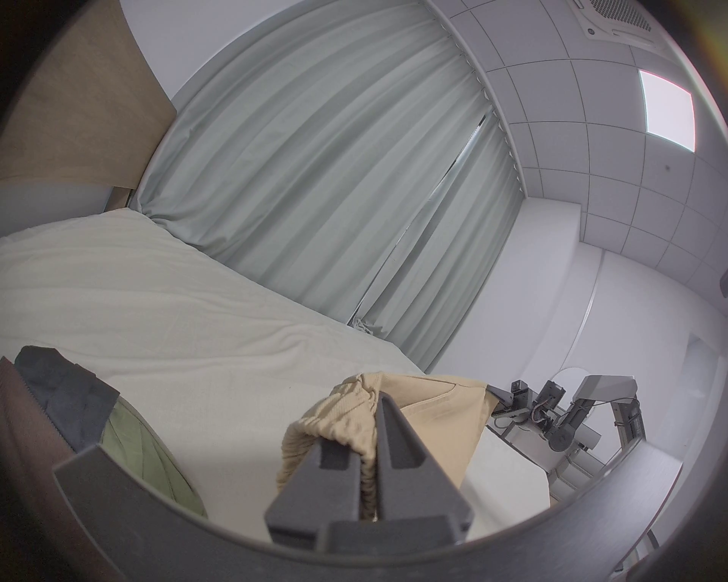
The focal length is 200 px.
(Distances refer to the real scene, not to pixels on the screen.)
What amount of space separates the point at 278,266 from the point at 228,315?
55.7 centimetres

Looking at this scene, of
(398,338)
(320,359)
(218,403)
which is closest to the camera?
(218,403)

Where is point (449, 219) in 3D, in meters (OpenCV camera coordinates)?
(0.674, -0.568, 1.430)

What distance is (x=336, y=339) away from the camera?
930 millimetres

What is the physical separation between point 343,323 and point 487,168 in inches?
76.39

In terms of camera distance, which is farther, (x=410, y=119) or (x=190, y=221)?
(x=410, y=119)

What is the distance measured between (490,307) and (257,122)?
2572 mm

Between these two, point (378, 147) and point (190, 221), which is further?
point (378, 147)

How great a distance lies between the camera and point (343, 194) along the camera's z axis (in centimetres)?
102.2

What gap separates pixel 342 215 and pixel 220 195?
0.64 meters

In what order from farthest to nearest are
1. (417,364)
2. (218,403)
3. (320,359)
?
(417,364) → (320,359) → (218,403)

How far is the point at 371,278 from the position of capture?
133.4 centimetres

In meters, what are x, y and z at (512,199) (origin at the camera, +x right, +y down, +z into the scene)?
(1.842, -1.141, 1.930)

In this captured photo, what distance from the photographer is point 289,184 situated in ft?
2.91

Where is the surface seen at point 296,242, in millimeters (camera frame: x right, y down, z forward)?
(-360, -262, 1010)

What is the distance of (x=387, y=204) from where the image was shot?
1.17m

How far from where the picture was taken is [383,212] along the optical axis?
1182mm

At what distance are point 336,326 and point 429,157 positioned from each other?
4.314ft

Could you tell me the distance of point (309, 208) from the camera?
969mm

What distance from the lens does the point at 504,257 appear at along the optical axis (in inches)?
82.05

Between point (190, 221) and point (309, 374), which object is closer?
point (309, 374)

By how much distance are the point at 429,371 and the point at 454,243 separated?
4.684ft

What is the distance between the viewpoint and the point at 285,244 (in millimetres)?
985
